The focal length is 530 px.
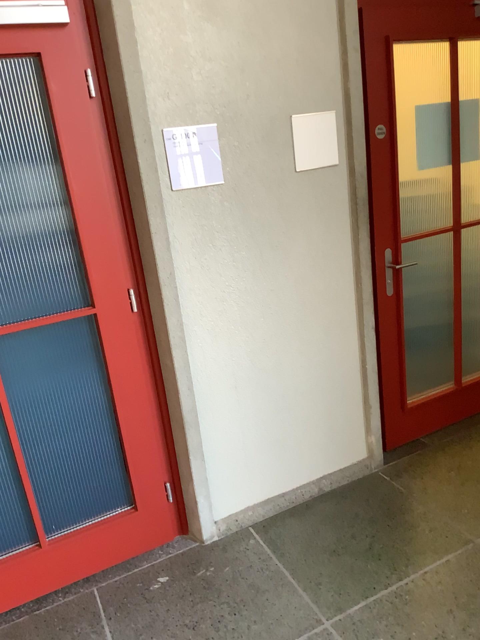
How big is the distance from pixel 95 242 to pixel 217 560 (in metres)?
1.38

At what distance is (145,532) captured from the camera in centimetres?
229

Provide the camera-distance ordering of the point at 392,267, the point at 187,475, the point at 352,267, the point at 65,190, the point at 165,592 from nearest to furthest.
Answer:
1. the point at 65,190
2. the point at 165,592
3. the point at 187,475
4. the point at 352,267
5. the point at 392,267

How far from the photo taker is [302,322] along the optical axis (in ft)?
7.71

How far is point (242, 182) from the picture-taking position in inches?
82.4

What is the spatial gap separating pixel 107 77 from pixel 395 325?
174cm

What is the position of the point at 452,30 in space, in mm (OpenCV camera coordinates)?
(977, -1295, 2430)

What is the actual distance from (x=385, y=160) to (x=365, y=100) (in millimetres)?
293

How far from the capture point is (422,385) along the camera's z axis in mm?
2891

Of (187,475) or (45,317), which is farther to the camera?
(187,475)

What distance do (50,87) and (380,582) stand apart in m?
2.12

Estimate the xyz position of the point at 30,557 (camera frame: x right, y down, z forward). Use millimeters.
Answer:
(-814, 953, 2070)

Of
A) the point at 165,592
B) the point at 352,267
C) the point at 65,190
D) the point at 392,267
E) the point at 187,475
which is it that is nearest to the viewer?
the point at 65,190

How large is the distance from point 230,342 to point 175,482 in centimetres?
67

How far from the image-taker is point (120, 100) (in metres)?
1.82

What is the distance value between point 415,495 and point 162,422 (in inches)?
47.2

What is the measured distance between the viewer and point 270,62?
2039 mm

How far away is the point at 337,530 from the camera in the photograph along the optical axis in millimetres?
2277

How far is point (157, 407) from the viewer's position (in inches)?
87.5

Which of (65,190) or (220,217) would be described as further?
(220,217)

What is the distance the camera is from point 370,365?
2564mm

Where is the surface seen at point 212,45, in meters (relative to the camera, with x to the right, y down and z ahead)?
(-0.10, -0.97, 1.93)

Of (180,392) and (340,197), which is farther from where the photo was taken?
(340,197)
